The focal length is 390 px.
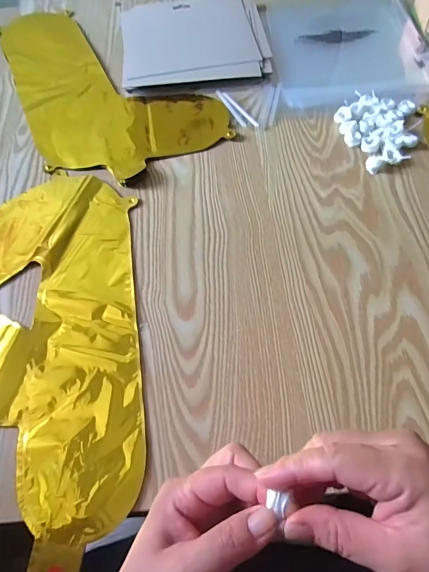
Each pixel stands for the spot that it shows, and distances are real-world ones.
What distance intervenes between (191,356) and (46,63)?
53.2cm

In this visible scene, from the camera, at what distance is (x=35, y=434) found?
1.107 ft

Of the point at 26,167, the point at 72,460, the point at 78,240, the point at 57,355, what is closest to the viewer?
the point at 72,460

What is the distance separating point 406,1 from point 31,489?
2.756 feet

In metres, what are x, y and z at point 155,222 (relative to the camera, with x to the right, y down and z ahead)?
(-0.068, -0.073, 0.447)

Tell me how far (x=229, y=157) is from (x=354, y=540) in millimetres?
418

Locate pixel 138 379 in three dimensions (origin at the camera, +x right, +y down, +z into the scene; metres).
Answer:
(-0.071, 0.087, 0.359)

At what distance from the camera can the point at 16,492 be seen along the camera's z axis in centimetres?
31.7

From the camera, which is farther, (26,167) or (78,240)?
(26,167)

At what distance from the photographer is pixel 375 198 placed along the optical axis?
44.9 centimetres

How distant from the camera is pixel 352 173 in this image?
1.536 ft

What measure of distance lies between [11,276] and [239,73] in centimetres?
41.4

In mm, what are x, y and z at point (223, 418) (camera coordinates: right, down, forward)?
(8, 117, 339)

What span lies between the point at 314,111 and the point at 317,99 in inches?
1.00

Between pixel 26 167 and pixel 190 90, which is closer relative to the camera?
pixel 26 167

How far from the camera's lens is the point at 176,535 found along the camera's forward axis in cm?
21.7

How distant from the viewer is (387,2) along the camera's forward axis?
2.076 feet

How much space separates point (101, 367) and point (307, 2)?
0.671 metres

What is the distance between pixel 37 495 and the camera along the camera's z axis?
315 millimetres

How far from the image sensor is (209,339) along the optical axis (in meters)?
0.375

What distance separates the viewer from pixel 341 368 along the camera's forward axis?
35.6 cm

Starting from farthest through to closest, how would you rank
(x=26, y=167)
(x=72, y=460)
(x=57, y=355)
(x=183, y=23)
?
(x=183, y=23) > (x=26, y=167) > (x=57, y=355) > (x=72, y=460)

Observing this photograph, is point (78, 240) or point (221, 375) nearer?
point (221, 375)
